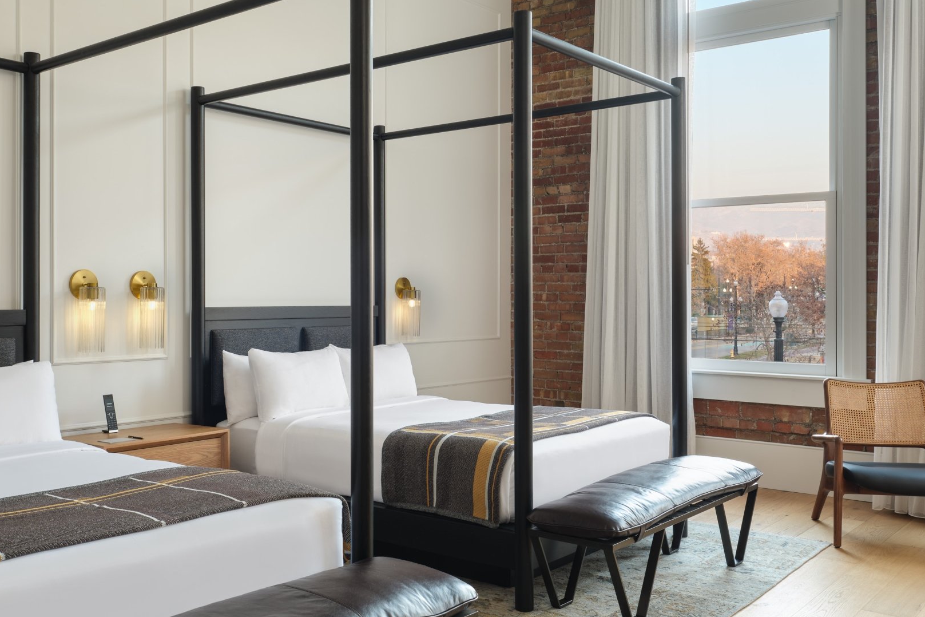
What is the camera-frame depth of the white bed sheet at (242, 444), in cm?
460.9
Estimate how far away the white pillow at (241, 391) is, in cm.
475.8
